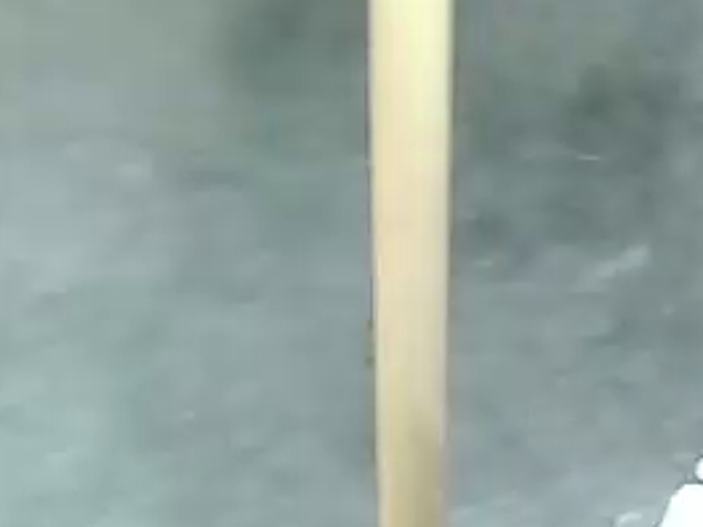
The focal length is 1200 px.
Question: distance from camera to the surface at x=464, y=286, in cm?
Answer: About 21.4cm.

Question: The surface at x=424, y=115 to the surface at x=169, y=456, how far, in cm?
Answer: About 14.8cm apart.

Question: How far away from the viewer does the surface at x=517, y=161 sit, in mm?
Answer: About 206mm.

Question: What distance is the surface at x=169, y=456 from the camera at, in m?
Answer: Depth: 0.235m.

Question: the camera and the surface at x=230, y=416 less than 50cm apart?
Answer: Yes

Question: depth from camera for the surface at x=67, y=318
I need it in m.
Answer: The camera is 0.231m from the surface at x=67, y=318.

